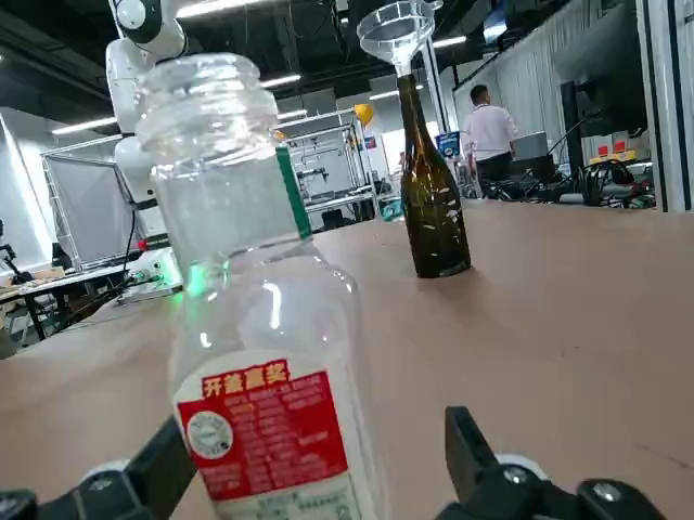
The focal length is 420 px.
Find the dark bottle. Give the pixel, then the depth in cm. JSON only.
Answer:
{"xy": [431, 206], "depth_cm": 60.4}

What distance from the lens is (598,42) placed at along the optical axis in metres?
1.18

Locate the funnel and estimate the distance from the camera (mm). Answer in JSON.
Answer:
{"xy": [396, 26], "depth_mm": 576}

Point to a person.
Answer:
[491, 130]

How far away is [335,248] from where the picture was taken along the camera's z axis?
118.6 cm

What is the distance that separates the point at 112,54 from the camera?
2.651 feet

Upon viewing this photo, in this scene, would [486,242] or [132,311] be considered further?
[132,311]

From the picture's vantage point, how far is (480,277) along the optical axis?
573 mm

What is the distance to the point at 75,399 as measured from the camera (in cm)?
46.8

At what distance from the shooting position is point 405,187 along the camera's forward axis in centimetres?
63.0

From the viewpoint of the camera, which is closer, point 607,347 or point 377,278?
point 607,347

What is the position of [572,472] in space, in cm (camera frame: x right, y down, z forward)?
(11.0, 10.4, 20.4)

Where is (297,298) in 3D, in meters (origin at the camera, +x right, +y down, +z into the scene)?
(-0.011, 0.008, 0.095)

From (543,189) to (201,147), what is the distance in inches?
54.55

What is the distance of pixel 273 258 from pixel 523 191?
1433mm

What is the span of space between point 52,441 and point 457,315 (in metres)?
0.40

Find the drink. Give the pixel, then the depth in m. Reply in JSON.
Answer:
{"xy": [260, 324], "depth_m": 0.092}

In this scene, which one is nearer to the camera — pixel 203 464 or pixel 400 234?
pixel 203 464

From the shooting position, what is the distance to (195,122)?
88mm

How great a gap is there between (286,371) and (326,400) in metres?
0.01

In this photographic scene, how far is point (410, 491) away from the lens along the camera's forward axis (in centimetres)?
21.8
